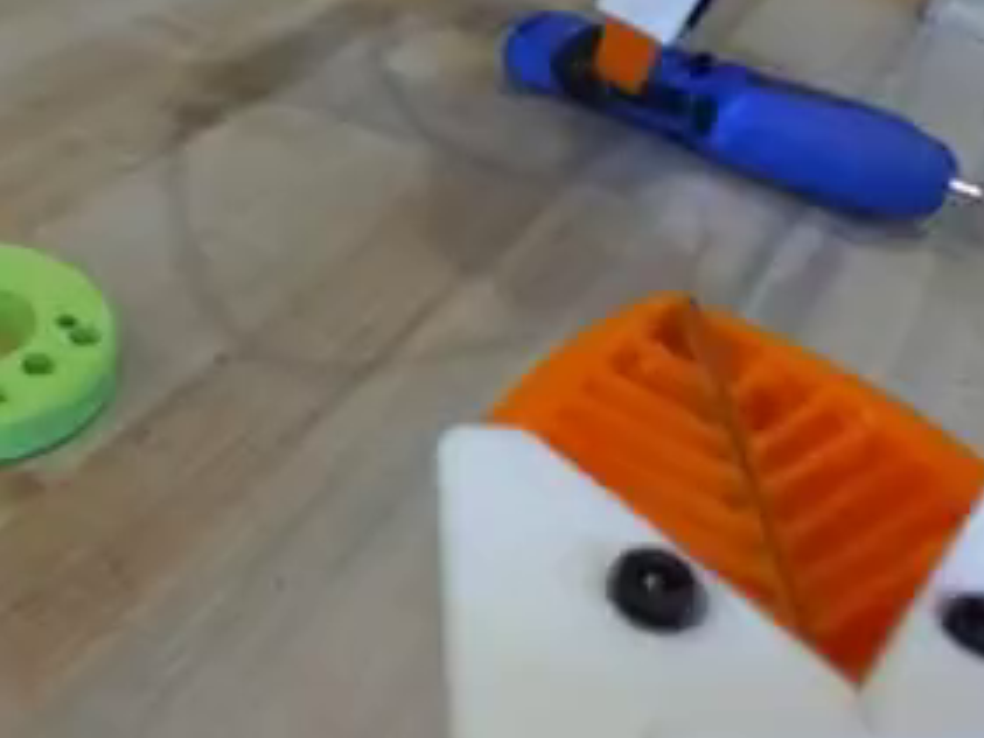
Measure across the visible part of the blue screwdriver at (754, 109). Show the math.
True size: about 3.9 cm
Edge pixels: (736, 165), (765, 79)
Size in the image = sqrt((765 - 736)^2 + (165 - 79)^2) = 91 px
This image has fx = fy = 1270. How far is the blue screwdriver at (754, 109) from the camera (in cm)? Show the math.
Depth = focal length * true size / size in the image = 1270 * 3.9 / 91 = 54.4 cm
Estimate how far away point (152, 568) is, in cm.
34.7
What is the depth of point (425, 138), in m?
0.56
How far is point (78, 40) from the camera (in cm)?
58.3
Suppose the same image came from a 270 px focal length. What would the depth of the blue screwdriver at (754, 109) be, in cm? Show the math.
Depth = focal length * true size / size in the image = 270 * 3.9 / 91 = 11.6 cm
